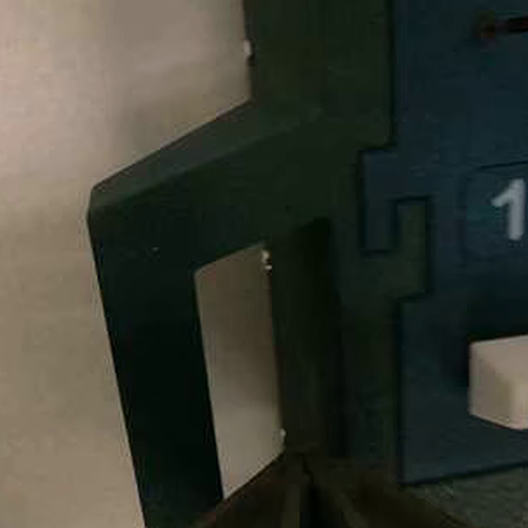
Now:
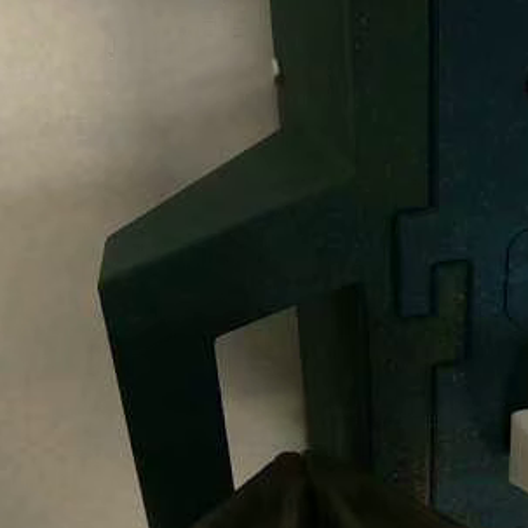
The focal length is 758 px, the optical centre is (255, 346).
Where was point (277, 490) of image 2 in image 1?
on the gripper
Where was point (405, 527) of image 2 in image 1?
on the gripper
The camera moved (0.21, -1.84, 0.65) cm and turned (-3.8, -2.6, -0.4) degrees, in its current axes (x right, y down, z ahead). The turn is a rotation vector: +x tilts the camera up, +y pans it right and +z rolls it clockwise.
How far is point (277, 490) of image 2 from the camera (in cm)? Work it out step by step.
Same point in image 1: it moves with the camera, so can't triangulate
Depth ≈ 11.6 cm
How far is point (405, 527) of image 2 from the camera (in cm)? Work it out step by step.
Same point in image 1: it moves with the camera, so can't triangulate
Depth ≈ 10.1 cm
